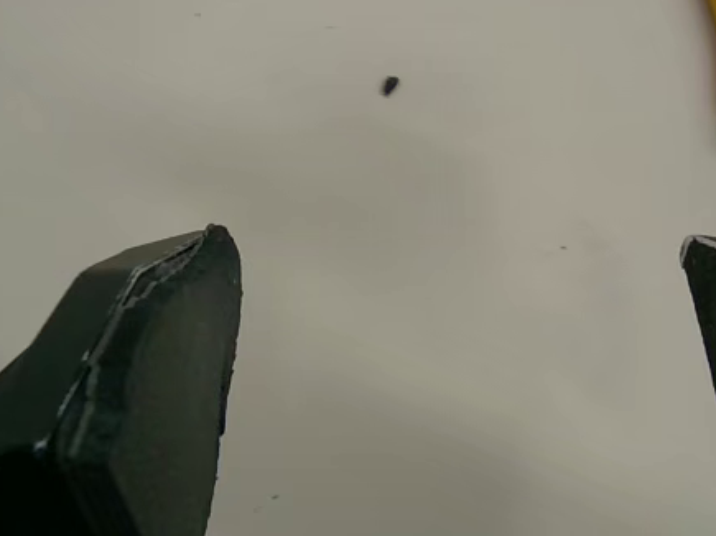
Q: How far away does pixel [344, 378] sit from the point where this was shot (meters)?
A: 0.121 meters
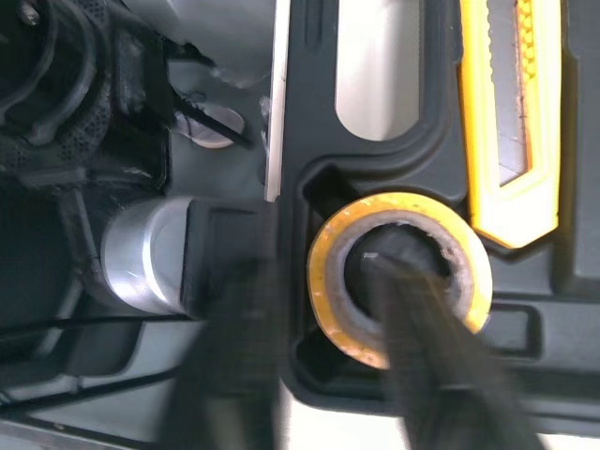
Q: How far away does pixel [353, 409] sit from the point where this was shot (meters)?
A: 0.098 meters
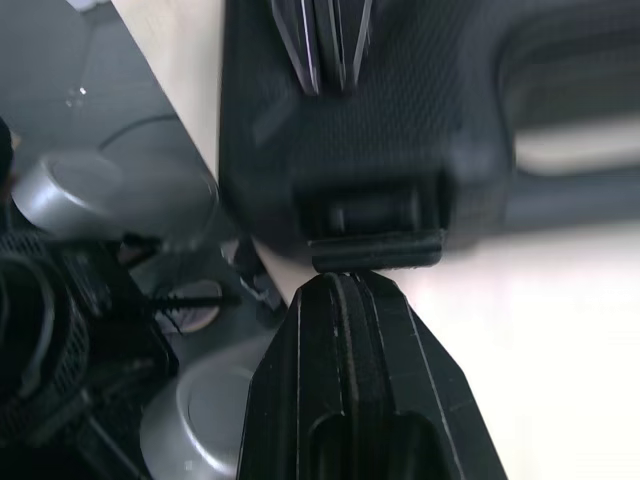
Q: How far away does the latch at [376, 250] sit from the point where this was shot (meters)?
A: 0.089 meters
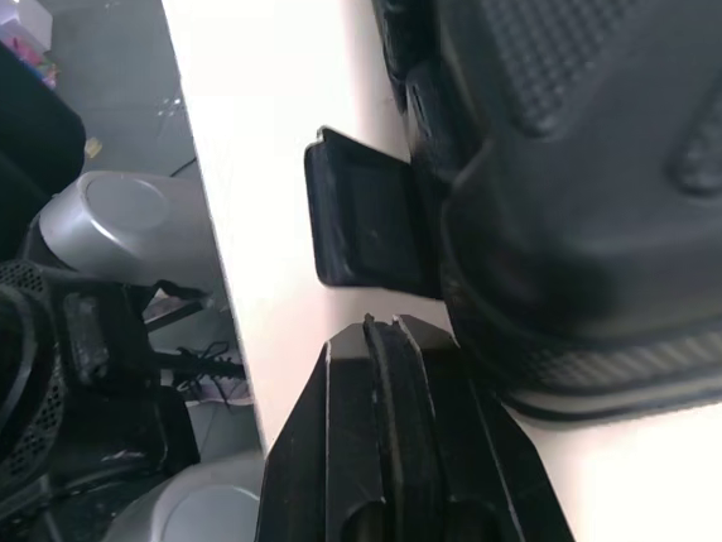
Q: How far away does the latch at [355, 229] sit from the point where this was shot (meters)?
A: 0.091 meters
